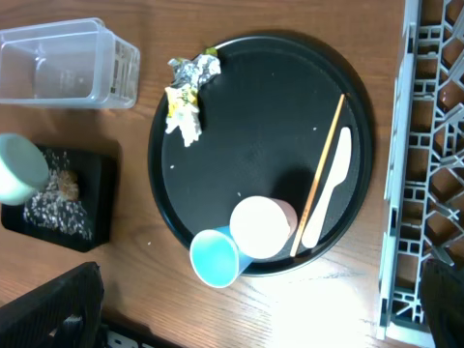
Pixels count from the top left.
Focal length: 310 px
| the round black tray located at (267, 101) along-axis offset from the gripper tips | 40.7 cm |
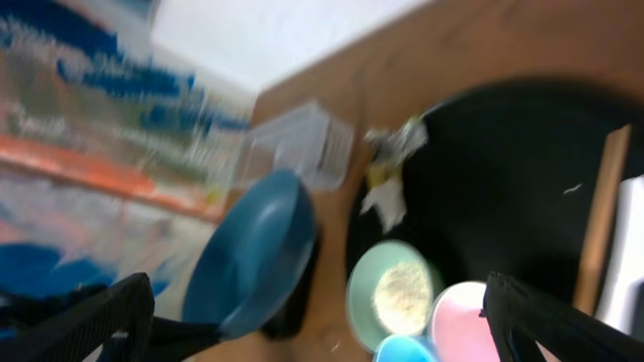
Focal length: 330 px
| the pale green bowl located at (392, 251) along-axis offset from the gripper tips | 24.5 cm |
